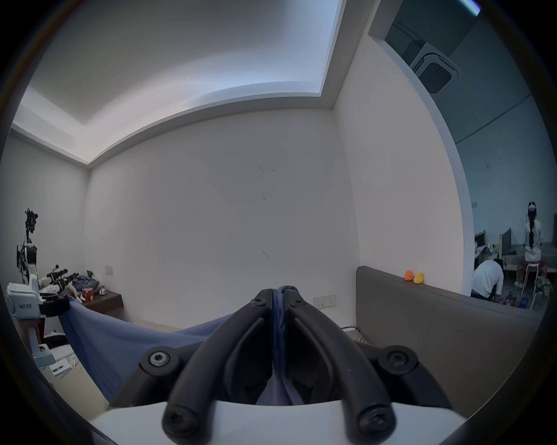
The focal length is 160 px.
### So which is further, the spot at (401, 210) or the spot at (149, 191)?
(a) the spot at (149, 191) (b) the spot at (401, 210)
a

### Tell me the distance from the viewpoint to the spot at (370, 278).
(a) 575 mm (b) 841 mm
b

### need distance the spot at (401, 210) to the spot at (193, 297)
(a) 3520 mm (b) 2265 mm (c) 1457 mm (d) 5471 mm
c

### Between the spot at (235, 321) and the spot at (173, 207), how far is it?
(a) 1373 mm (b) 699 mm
a

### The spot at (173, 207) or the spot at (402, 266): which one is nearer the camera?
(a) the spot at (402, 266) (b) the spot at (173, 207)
a

